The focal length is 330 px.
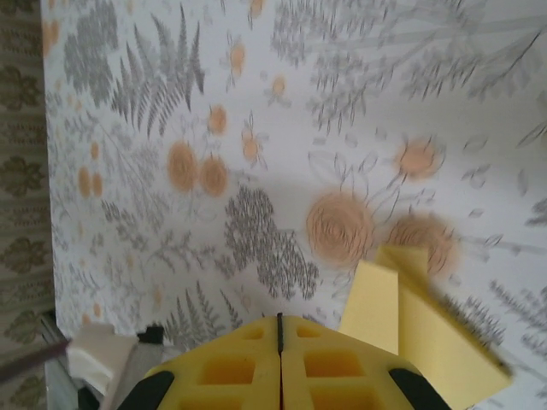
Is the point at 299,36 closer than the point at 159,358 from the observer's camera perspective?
No

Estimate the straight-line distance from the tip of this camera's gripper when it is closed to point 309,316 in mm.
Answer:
107

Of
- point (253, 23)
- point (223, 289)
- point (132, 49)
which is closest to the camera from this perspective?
point (253, 23)

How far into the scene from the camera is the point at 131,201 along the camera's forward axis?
0.330m

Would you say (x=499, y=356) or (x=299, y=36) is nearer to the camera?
(x=499, y=356)

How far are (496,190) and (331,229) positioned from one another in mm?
78

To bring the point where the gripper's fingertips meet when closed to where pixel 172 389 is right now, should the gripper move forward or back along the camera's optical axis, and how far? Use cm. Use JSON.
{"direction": "back", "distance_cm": 3.6}

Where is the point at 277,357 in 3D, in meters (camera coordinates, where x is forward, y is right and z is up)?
(0.067, 0.000, -0.031)

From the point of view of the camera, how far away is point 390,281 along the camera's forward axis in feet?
0.431

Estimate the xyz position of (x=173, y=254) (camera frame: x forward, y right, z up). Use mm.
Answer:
(287, -88, -42)

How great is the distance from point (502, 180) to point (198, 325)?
236 millimetres

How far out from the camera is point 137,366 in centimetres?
13.8

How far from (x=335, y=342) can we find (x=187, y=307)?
23.2 cm

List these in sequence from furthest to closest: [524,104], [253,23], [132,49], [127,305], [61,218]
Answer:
[61,218]
[127,305]
[132,49]
[253,23]
[524,104]

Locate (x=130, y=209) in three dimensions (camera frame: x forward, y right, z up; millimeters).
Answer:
(333, -146, -5)

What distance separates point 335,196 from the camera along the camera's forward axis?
175 mm

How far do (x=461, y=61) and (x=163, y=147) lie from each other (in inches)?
8.88

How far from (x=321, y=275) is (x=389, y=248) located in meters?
0.044

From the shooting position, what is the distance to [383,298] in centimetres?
13.4

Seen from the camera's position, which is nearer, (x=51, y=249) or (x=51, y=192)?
(x=51, y=192)

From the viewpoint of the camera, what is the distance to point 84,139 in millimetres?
398

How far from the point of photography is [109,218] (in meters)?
0.369

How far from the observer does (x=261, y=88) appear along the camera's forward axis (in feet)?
0.661

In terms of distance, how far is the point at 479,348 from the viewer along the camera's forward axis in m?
0.134

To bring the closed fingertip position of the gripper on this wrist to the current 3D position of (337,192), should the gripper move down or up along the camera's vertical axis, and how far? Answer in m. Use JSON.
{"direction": "up", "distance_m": 0.042}

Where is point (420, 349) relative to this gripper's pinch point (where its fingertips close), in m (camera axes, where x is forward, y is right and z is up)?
(0.052, 0.062, -0.028)

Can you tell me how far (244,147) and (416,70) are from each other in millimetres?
112
